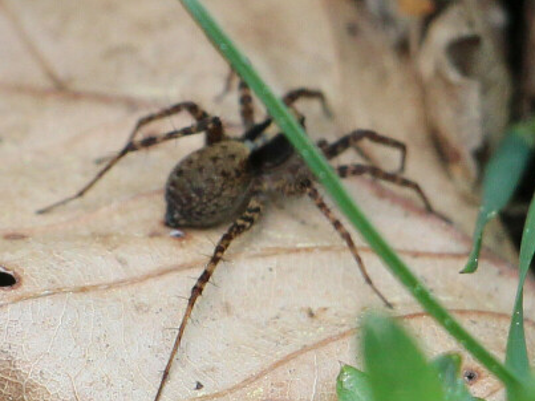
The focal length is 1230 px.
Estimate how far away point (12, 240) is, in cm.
5.9
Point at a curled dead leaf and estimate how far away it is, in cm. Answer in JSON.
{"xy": [466, 67], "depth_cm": 7.0}
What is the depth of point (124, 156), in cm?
6.7
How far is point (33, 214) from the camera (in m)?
0.062
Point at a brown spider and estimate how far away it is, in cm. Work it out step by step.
Location: (244, 179)
Edges: (37, 211), (404, 150)
Size in the image = √((404 - 37)² + (211 - 150)²) = 372 px
True size ≈ 2.1 cm
Distance from the camera = focal length · true size / size in the image = 1230 · 2.1 / 372 = 6.9 cm
